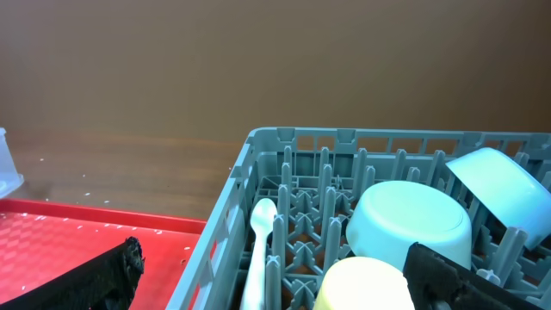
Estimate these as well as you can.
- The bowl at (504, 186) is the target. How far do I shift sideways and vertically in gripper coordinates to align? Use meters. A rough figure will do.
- Move 0.23m right and 0.07m down.
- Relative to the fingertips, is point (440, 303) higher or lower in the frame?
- In the frame, point (440, 303) appears lower than the fingertips.
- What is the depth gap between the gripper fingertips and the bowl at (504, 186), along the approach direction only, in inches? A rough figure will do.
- Around 6in forward.
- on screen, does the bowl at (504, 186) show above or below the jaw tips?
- The bowl at (504, 186) appears above the jaw tips in the image.
